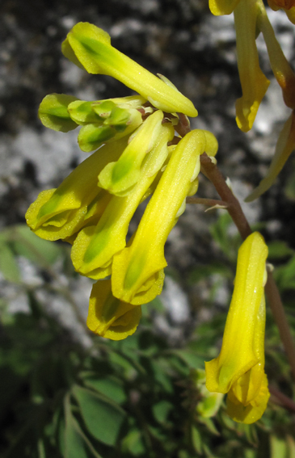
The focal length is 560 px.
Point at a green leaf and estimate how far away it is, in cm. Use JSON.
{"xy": [99, 415], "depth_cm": 6.0}
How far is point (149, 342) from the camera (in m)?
0.074
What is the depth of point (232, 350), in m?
0.047
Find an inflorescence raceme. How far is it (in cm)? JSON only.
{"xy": [116, 197], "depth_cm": 4.7}
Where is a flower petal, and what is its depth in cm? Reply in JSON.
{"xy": [158, 222], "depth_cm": 4.5}
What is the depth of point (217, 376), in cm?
4.7
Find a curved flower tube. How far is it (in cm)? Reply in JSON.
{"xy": [244, 339], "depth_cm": 4.8}
